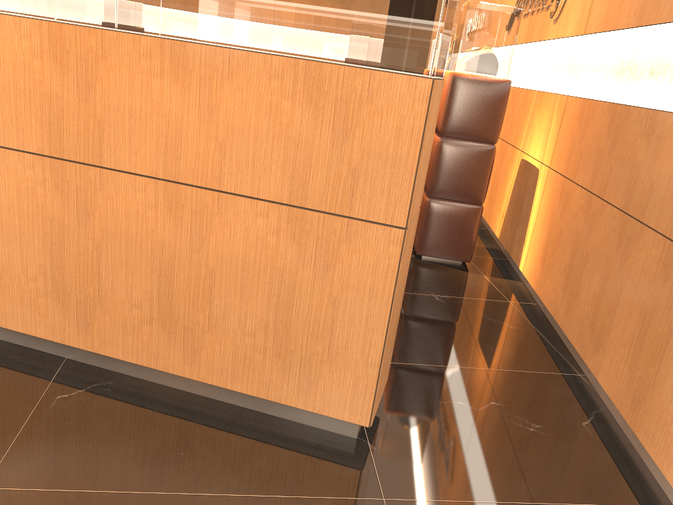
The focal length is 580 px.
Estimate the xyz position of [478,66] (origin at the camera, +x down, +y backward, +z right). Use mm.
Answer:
(-1389, -4361, 1065)

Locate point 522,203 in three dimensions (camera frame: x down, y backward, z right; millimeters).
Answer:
(-404, -4812, 1533)

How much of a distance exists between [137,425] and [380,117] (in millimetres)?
1504

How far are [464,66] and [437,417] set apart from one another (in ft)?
9.16

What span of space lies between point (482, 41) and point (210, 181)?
2.92 m

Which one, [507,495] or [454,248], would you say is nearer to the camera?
[507,495]

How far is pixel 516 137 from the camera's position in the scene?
17.5ft

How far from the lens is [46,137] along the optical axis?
2321 mm

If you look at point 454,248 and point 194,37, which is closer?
point 194,37

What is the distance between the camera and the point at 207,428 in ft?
7.67

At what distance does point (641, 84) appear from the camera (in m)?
3.02

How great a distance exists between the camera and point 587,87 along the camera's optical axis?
12.4 feet

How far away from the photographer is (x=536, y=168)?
4565 millimetres

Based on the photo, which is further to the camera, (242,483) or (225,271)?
(225,271)

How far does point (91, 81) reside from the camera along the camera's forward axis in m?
2.21

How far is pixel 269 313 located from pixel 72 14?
4.38ft

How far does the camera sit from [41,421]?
223cm

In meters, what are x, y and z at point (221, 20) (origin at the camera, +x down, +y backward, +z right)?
(-0.81, -2.02, -0.40)

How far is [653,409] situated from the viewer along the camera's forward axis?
2435 mm

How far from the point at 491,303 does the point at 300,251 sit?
2300mm

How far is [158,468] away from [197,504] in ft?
0.76

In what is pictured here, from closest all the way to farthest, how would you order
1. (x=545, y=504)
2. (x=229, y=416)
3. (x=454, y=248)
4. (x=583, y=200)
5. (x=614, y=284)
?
1. (x=545, y=504)
2. (x=229, y=416)
3. (x=614, y=284)
4. (x=583, y=200)
5. (x=454, y=248)

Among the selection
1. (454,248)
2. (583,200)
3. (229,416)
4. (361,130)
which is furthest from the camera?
(454,248)
